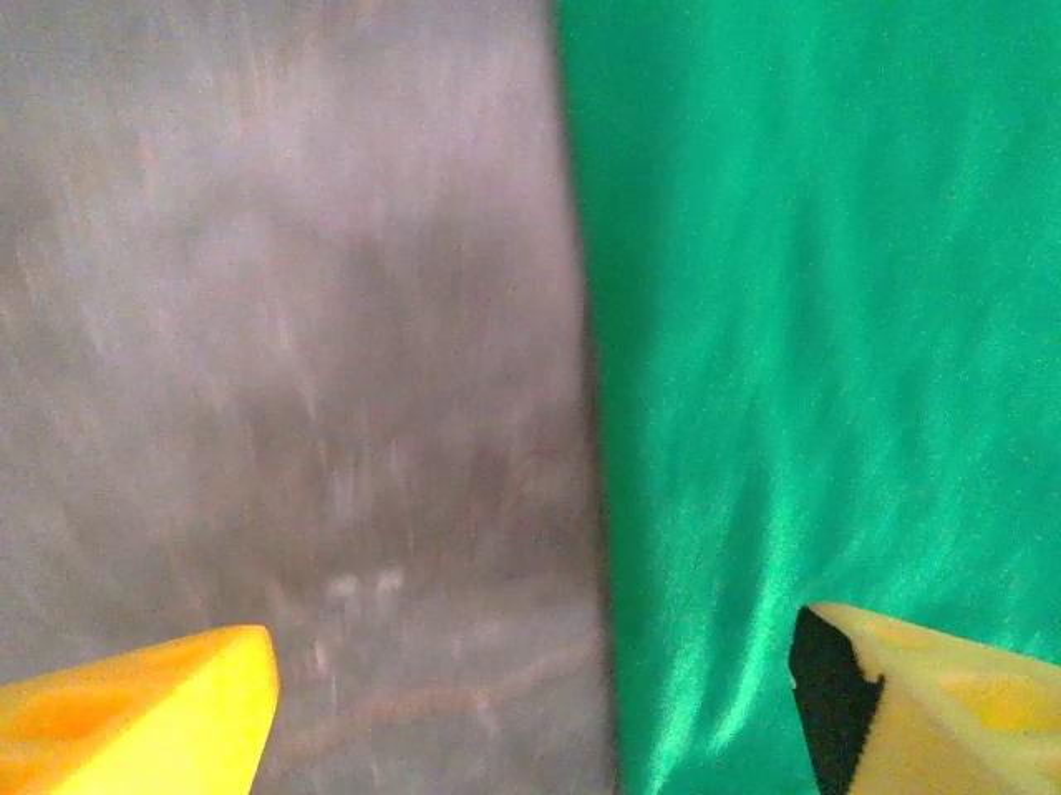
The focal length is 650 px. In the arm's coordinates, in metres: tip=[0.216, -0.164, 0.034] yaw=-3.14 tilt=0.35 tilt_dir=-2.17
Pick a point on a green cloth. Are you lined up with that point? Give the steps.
Green cloth: at (819, 183)
Going straight down, the gripper lands at: (503, 570)
Gap right in the picture ≈ 0.057 m
Gap up in the picture ≈ 0.068 m
Picture right, in the arm's axes = (cos(yaw), sin(yaw)) = (cos(-3.14), sin(-3.14)) = (-1.000, -0.002)
Picture up, in the arm's axes = (-sin(yaw), cos(yaw)) = (0.002, -1.000)
Move = gap right · picture right + gap up · picture up = 0.057 · (-1.000, -0.002) + 0.068 · (0.002, -1.000) = (-0.057, -0.068) m
Goal = tip + move = (0.216, -0.164) + (-0.057, -0.068) = (0.159, -0.232) m
Distance to move = √((-0.057)² + (-0.068)²) = 0.089 m
Lined up (within 0.02 m)? 0.089 ≥ 0.02, so no
